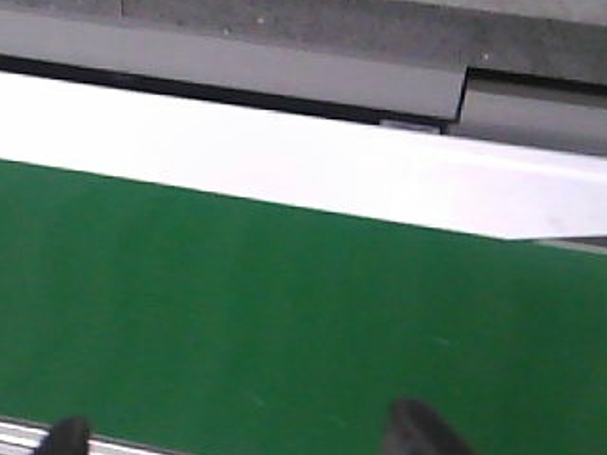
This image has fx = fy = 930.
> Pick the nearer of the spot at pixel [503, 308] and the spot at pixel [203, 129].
spot at pixel [503, 308]
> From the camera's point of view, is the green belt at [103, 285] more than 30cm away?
yep
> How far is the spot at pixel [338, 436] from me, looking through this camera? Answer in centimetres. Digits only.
34.8
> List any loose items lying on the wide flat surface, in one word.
None
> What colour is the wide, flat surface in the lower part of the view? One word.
Green
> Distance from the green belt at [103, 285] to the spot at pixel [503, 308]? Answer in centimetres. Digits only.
17.1
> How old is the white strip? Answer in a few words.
Can't tell from the photo.
